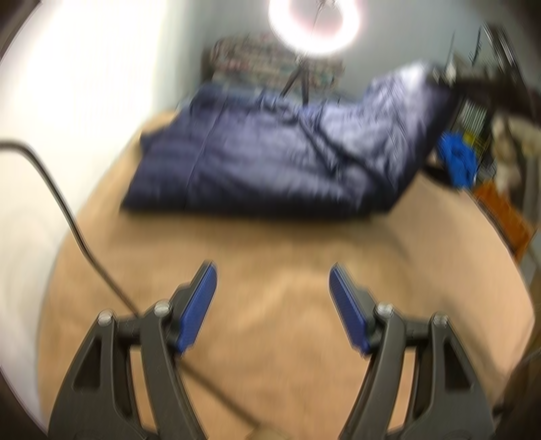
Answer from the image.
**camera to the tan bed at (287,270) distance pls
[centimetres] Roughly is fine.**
17

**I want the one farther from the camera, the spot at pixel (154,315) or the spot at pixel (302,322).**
spot at pixel (302,322)

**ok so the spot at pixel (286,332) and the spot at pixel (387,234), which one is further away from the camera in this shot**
spot at pixel (387,234)

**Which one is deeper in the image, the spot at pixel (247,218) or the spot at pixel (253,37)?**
spot at pixel (253,37)

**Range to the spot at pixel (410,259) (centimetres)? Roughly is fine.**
21

